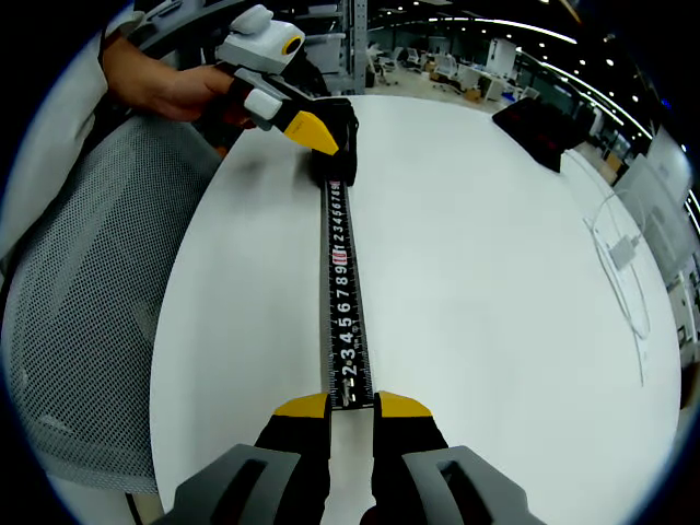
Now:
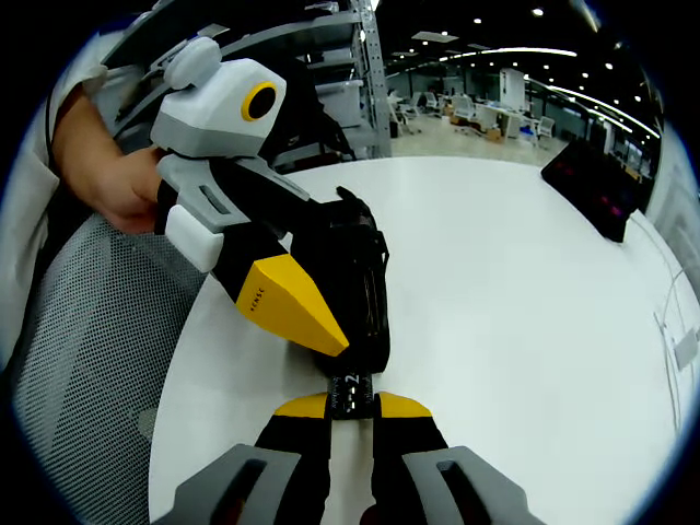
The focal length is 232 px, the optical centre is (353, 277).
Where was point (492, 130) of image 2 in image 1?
[472, 90]
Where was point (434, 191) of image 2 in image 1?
[396, 115]
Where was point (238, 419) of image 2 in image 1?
[260, 220]
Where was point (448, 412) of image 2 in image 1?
[400, 208]
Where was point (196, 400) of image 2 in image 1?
[224, 221]
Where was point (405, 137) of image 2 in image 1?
[380, 87]
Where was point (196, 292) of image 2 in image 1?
[212, 176]
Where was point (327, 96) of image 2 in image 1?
[310, 46]
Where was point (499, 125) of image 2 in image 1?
[480, 86]
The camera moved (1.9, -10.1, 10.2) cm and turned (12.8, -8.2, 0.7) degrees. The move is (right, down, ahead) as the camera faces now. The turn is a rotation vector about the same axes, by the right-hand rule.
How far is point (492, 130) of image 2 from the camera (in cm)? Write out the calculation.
In image 1: (472, 90)
Lens distortion: too large to triangulate
Depth: about 265.0 cm
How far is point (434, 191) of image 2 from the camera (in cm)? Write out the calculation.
In image 1: (396, 115)
Lens distortion: too large to triangulate
Depth: about 29.6 cm
